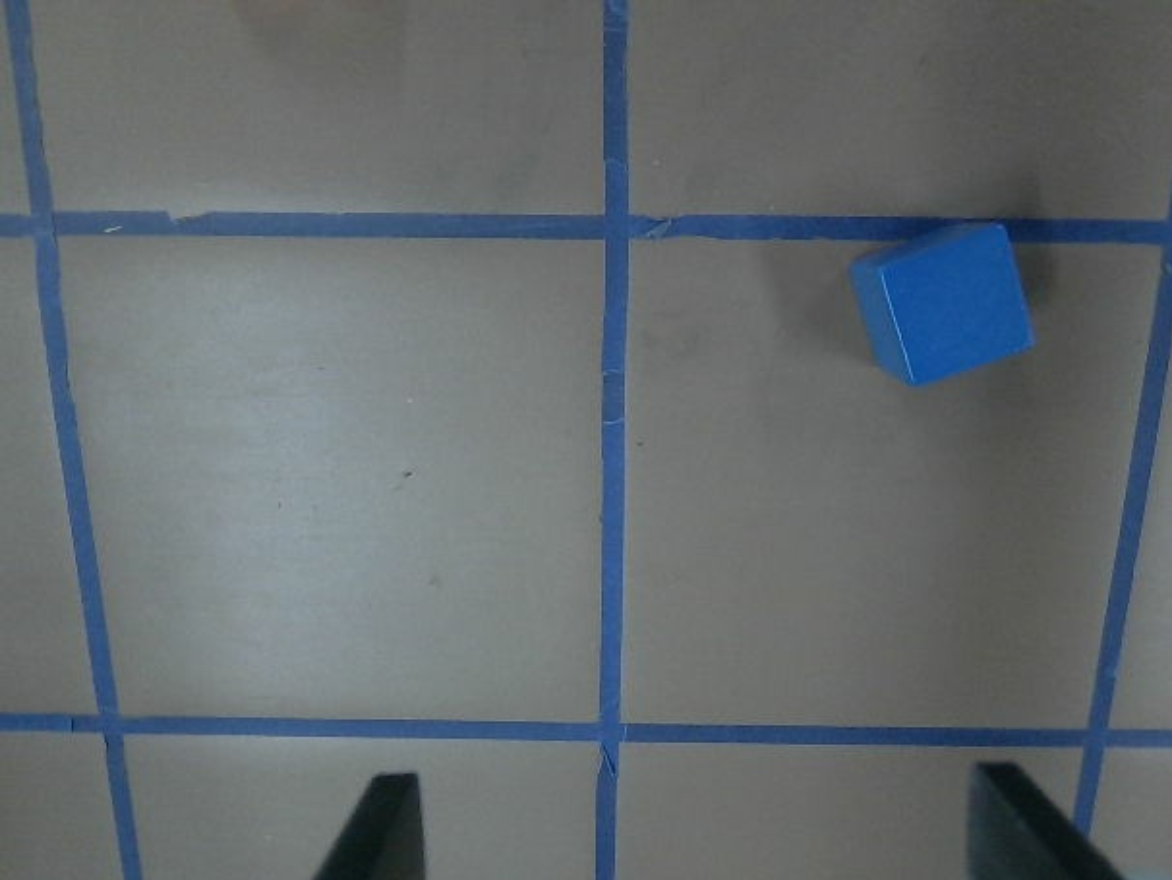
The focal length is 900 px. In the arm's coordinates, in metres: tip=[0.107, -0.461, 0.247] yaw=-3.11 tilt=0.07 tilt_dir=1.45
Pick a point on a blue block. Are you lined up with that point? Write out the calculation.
Blue block: pixel (942, 308)
Spot straight below the gripper: (656, 489)
Offset right in the image ≈ 0.109 m
Offset up in the image ≈ 0.080 m
Image right, in the arm's axes = (cos(yaw), sin(yaw)) = (cos(-3.11), sin(-3.11)) = (-1.000, -0.032)
Image up, in the arm's axes = (-sin(yaw), cos(yaw)) = (0.032, -1.000)
Move = offset right × image right + offset up × image up = 0.109 × (-1.000, -0.032) + 0.080 × (0.032, -1.000) = (-0.106, -0.083) m
New position = tip + move = (0.107, -0.461) + (-0.106, -0.083) = (0.001, -0.544) m
Length of the move = √((-0.106)² + (-0.083)²) = 0.135 m
Lined up (within 0.02 m)? 0.135 ≥ 0.02, so no
